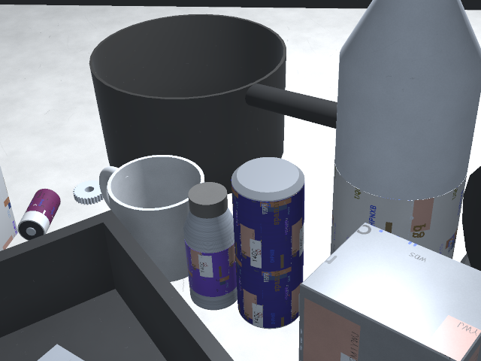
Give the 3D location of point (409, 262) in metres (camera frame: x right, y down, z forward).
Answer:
(0.093, 0.045, 0.402)

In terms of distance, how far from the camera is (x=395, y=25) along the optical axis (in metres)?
0.41

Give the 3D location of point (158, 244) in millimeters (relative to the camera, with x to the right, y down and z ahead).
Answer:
(-68, 53, 607)

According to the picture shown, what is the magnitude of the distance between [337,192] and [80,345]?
238 millimetres

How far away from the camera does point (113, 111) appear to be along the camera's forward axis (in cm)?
70.3

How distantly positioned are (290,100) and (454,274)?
282 millimetres

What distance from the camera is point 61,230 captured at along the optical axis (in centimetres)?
57.5

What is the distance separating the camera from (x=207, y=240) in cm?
56.1

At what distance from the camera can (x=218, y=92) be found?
0.87 metres

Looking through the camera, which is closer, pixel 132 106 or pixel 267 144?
pixel 132 106

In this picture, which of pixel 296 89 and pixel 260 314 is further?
pixel 296 89

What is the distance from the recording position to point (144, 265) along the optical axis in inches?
21.15

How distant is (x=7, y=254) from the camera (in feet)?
1.82

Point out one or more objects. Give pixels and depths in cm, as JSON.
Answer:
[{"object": "gear", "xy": [88, 192], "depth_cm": 73.3}, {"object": "bottle", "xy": [210, 247], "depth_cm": 56.4}]

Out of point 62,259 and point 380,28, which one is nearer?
point 380,28

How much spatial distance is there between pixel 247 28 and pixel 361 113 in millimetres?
396

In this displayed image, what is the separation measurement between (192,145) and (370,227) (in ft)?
0.97

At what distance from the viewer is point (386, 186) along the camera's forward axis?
456mm
